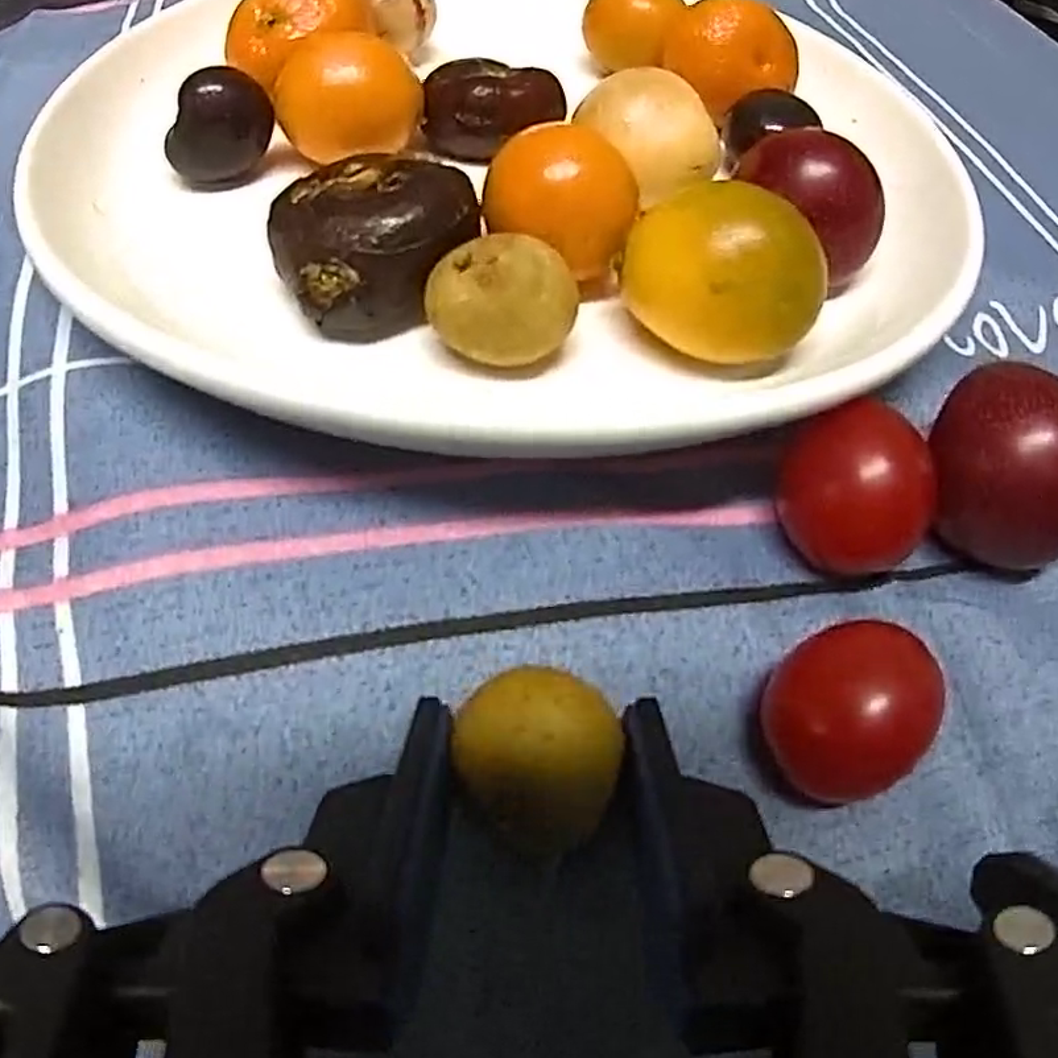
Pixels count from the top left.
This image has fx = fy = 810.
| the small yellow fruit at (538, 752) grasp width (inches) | 1 |
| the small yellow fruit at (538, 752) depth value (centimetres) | 11 |
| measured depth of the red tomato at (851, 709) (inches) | 4 |
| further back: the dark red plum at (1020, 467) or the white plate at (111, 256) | white plate |
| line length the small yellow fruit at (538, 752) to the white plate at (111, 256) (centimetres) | 15 |
